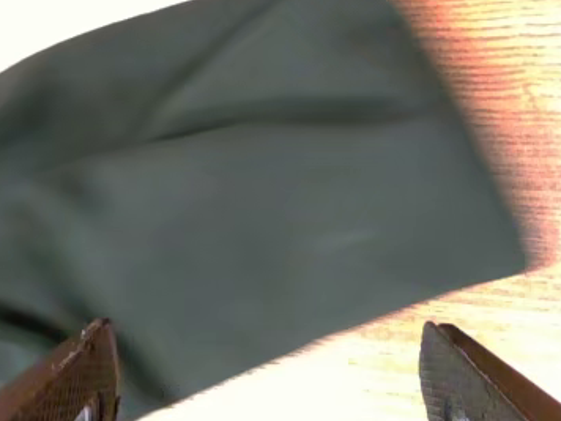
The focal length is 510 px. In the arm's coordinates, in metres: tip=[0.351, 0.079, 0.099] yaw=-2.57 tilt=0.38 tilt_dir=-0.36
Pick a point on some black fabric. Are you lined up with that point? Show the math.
Black fabric: pixel (207, 180)
Where the gripper would land: (347, 213)
Error right in the picture ≈ -0.059 m
Error up in the picture ≈ 0.010 m
Picture right, in the arm's axes = (cos(yaw), sin(yaw)) = (cos(-2.57), sin(-2.57)) = (-0.841, -0.541)
Picture up, in the arm's axes = (-sin(yaw), cos(yaw)) = (0.541, -0.841)
Move = error right × picture right + error up × picture up = -0.059 × (-0.841, -0.541) + 0.010 × (0.541, -0.841) = (0.055, 0.024) m
Target = tip + move = (0.351, 0.079) + (0.055, 0.024) = (0.406, 0.103) m
Length of the move = √(0.055² + 0.024²) = 0.060 m
Lined up (within 0.02 m)? 0.060 ≥ 0.02, so no
